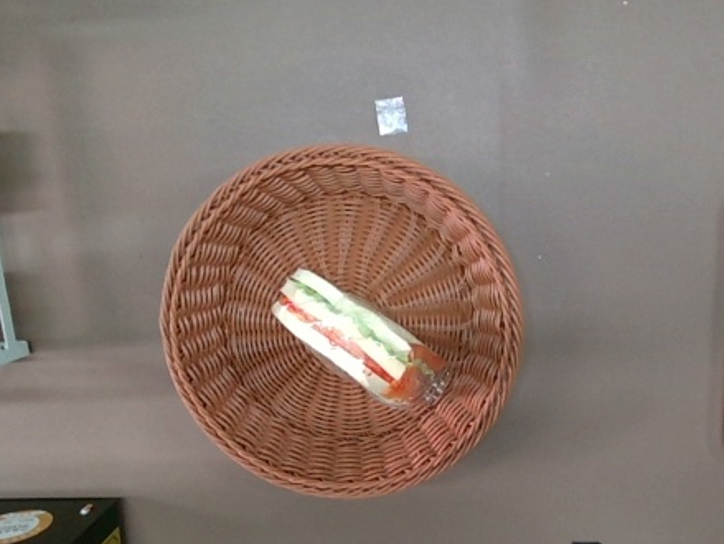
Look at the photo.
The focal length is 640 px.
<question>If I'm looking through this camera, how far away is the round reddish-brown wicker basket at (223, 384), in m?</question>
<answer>0.568 meters</answer>
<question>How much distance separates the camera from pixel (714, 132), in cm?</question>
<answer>53.2 centimeters</answer>
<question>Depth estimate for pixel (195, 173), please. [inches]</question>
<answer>22.9 inches</answer>
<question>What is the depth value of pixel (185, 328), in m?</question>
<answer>0.548 meters</answer>
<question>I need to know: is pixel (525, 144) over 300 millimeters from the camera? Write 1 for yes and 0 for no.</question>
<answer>1</answer>
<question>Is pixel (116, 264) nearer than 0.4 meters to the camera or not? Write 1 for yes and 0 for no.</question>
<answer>0</answer>
